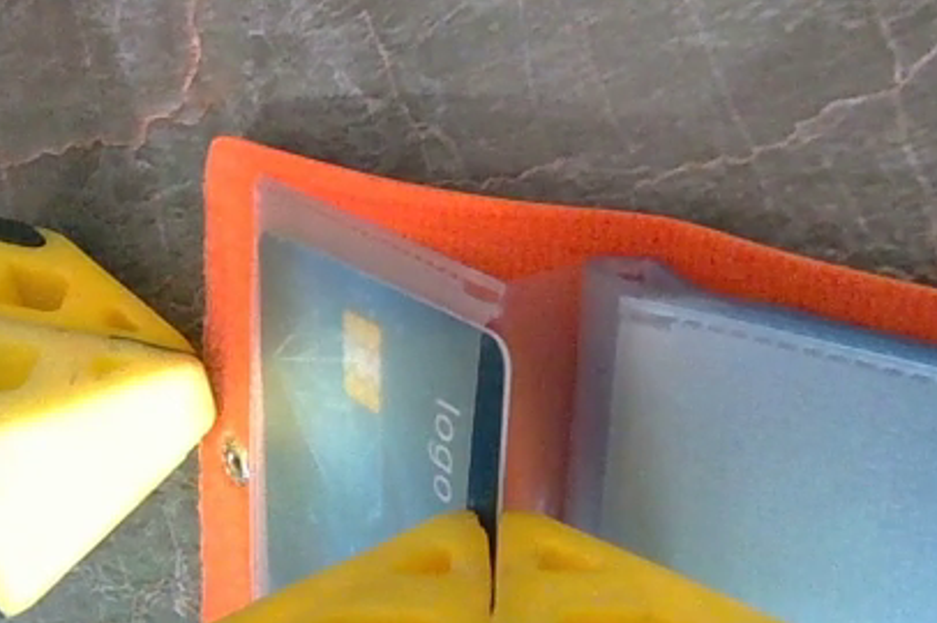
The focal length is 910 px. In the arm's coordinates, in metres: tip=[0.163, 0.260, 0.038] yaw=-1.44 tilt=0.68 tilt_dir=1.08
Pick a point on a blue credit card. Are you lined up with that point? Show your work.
Blue credit card: pixel (384, 388)
Where the gripper would land, going straight down: (558, 521)
Offset right in the picture: about -0.018 m
Offset up in the picture: about 0.015 m
Picture right, in the arm's axes = (cos(yaw), sin(yaw)) = (cos(-1.44), sin(-1.44)) = (0.130, -0.991)
Picture up, in the arm's axes = (-sin(yaw), cos(yaw)) = (0.991, 0.130)
Move = offset right * picture right + offset up * picture up = -0.018 * (0.130, -0.991) + 0.015 * (0.991, 0.130) = (0.013, 0.020) m
Goal = tip + move = (0.163, 0.260) + (0.013, 0.020) = (0.176, 0.280) m
Length of the move = sqrt(0.013^2 + 0.020^2) = 0.024 m
Lined up (within 0.02 m)? 0.024 >= 0.02, so no
